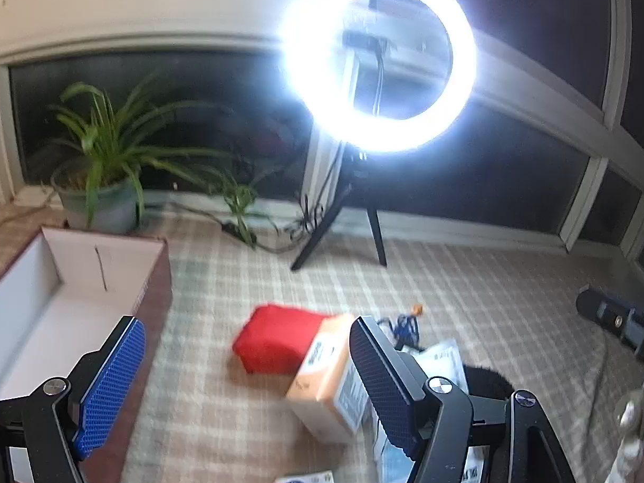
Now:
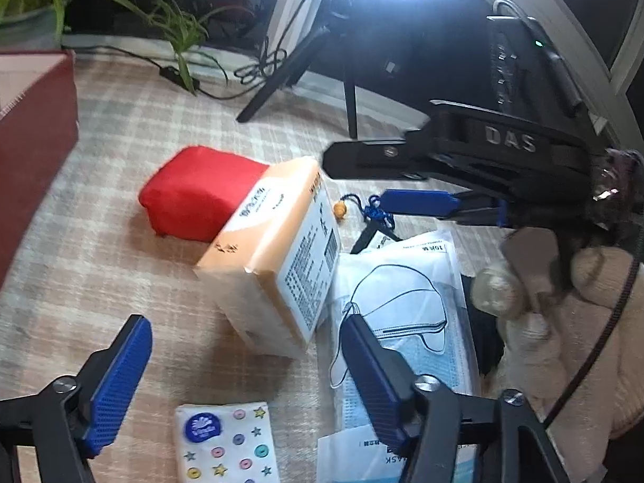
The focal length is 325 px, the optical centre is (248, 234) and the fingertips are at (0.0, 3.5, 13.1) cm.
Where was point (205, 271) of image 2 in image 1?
[291, 400]
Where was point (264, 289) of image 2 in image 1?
[326, 406]
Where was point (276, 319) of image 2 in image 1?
[334, 421]
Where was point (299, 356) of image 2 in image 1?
[351, 442]
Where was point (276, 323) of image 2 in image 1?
[334, 424]
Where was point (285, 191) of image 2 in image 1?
[335, 345]
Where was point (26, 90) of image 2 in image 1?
[147, 281]
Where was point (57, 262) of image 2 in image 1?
[178, 396]
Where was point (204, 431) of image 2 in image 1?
out of view
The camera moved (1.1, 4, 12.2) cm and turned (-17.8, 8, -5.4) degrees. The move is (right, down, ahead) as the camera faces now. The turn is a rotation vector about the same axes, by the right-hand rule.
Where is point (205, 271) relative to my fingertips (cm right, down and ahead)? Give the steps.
Same point in image 1: (291, 400)
Lens distortion: too large to triangulate
Estimated depth ≈ 16.2 cm
Right of the camera = (x - centre x) * depth / focal length = (205 - 248) * 16.2 / 325 = -2.1 cm
Down from the camera = (y - centre y) * depth / focal length = (271 - 234) * 16.2 / 325 = 1.8 cm
From the fingertips = (right, down, depth) - fingertips = (-2.1, 1.8, 16.2) - (0.0, 3.5, 13.1) = (-2.1, -1.7, 3.1) cm
Between the fingers? no
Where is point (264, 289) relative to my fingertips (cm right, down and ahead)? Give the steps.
Same point in image 1: (326, 406)
Lens distortion: too large to triangulate
Estimated depth ≈ 15.7 cm
Right of the camera = (x - centre x) * depth / focal length = (264 - 248) * 15.7 / 325 = 0.8 cm
Down from the camera = (y - centre y) * depth / focal length = (289 - 234) * 15.7 / 325 = 2.7 cm
From the fingertips = (right, down, depth) - fingertips = (0.8, 2.7, 15.7) - (0.0, 3.5, 13.1) = (0.8, -0.8, 2.6) cm
Between the fingers? no
